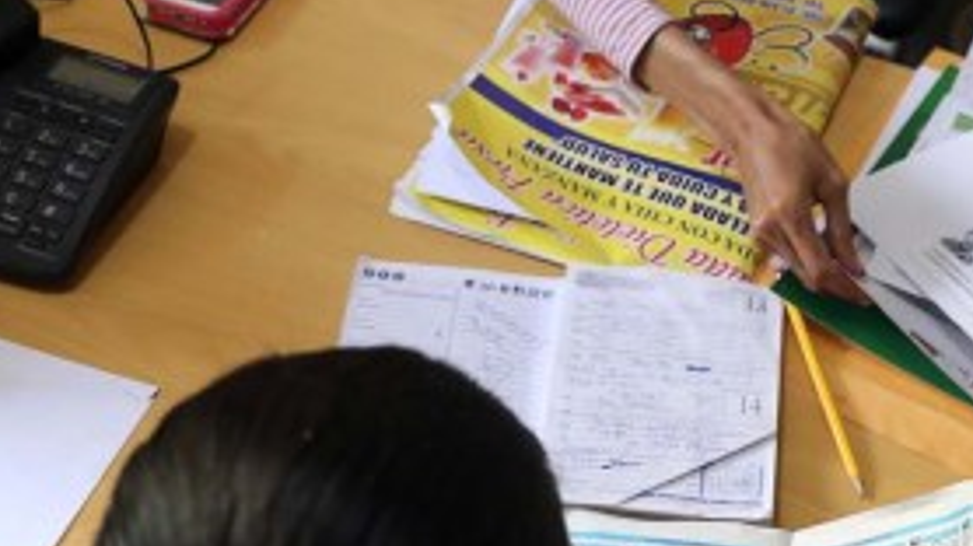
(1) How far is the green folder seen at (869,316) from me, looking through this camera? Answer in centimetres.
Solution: Estimated at 166.2 centimetres.
